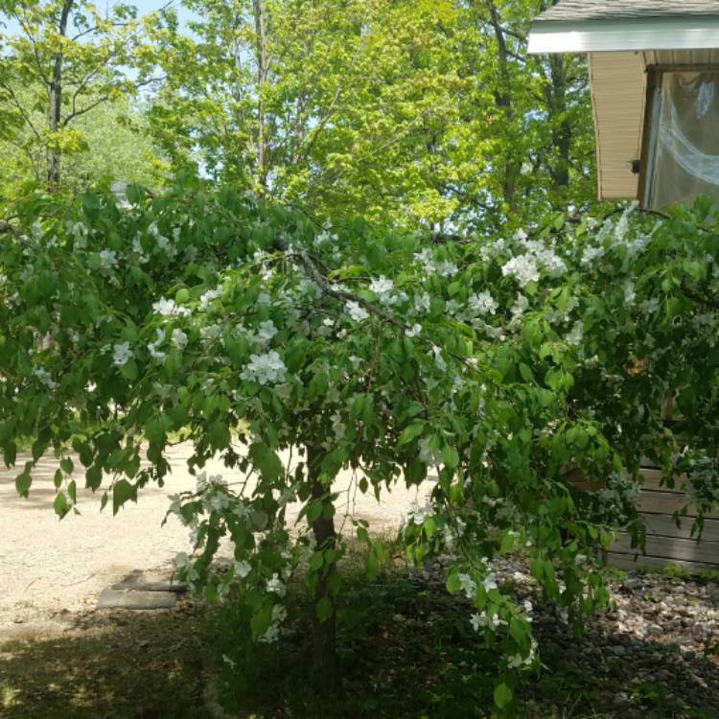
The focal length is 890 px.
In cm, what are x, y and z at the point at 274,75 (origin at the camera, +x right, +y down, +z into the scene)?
(-143, -479, 1502)

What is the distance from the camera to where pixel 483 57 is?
64.8 feet

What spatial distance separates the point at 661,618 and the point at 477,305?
3.50 metres

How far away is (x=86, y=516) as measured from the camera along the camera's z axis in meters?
8.70

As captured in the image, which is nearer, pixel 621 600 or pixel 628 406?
pixel 628 406

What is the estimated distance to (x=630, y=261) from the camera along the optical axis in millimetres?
3094

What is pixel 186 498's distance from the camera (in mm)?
3121

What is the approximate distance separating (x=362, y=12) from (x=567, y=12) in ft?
32.4

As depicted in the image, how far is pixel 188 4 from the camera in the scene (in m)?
14.7

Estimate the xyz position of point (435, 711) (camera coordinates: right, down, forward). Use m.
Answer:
(0.35, 1.62, 4.09)

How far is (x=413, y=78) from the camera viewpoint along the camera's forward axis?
15.5m

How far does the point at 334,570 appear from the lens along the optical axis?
94.7 inches

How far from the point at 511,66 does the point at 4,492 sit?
14683 mm

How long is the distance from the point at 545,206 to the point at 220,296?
59.5 ft

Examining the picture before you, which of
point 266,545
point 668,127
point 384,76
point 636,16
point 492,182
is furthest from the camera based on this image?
point 492,182

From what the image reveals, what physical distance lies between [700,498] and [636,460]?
62 centimetres

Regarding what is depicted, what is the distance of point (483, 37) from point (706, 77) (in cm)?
1495

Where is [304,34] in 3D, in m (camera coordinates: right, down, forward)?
(-0.90, -5.30, 14.52)

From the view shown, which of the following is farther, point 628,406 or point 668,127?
point 668,127

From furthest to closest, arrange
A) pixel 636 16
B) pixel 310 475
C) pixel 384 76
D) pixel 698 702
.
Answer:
pixel 384 76 > pixel 636 16 > pixel 698 702 > pixel 310 475

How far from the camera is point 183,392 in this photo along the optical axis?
2.22 m

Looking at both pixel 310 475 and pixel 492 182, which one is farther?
pixel 492 182

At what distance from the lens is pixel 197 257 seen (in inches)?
134
